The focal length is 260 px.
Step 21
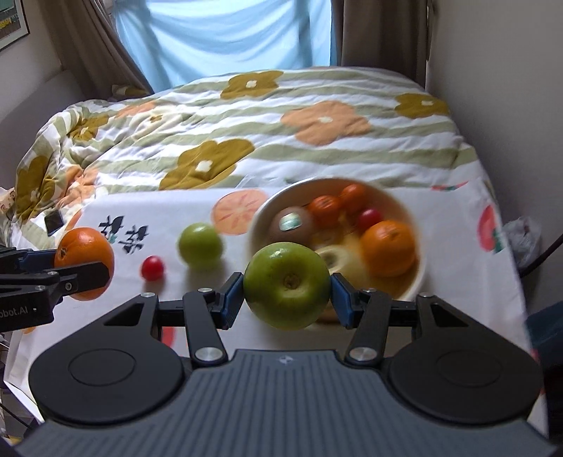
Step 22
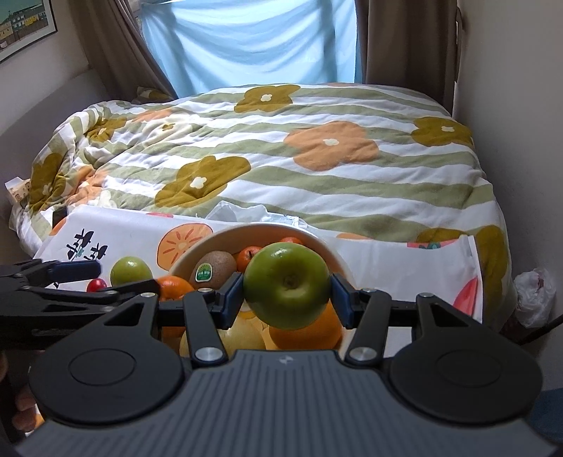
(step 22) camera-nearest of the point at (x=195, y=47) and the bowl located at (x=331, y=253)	The bowl located at (x=331, y=253).
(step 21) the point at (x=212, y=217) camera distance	36.1 centimetres.
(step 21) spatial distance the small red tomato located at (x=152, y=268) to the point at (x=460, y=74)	125.4 centimetres.
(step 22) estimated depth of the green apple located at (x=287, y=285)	12.2 centimetres.
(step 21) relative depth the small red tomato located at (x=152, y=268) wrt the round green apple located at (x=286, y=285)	17.0 centimetres.
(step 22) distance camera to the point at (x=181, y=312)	8.5 centimetres.
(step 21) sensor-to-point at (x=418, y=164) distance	63.8 centimetres.
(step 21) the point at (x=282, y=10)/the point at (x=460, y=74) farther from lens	The point at (x=282, y=10).
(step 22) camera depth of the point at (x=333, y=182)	66.1 centimetres.
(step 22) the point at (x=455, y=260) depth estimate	24.3 centimetres.
